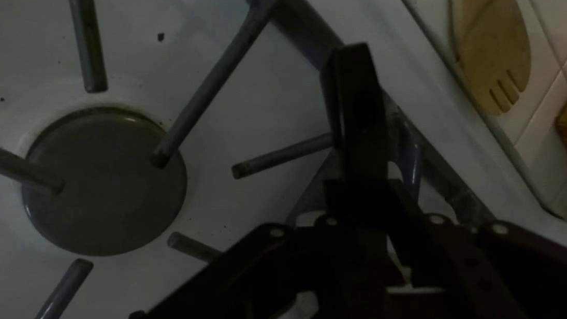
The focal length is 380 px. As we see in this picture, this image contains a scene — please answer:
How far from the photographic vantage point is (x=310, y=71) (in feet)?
0.740

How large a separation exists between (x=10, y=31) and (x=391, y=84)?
0.200 metres

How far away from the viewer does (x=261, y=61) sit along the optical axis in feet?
0.697

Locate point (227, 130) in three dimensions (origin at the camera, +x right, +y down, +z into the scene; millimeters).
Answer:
(-32, -17, 219)

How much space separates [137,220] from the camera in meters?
0.186

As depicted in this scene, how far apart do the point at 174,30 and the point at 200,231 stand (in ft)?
0.378

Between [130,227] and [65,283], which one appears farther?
[130,227]

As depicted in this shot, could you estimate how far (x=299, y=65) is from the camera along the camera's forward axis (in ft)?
0.727

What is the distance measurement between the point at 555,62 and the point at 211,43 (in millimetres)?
296

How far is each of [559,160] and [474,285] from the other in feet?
1.196

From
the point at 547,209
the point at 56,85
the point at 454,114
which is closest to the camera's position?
the point at 56,85

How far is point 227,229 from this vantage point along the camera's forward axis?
0.785ft

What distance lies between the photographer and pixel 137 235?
0.619 feet

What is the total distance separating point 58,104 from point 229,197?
10.1 centimetres

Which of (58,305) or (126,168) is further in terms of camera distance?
(126,168)

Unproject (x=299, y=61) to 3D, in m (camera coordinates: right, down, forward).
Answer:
(0.009, -0.057, 0.220)

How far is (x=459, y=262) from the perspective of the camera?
9.6 cm

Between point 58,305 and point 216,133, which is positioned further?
point 216,133

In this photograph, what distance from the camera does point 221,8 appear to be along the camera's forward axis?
0.195 meters

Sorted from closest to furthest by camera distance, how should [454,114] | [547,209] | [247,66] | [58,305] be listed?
[58,305] → [247,66] → [454,114] → [547,209]

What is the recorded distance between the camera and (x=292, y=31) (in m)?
0.204

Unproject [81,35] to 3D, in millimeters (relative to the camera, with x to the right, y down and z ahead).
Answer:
(-68, -42, 130)

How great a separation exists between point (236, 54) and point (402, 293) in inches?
4.41
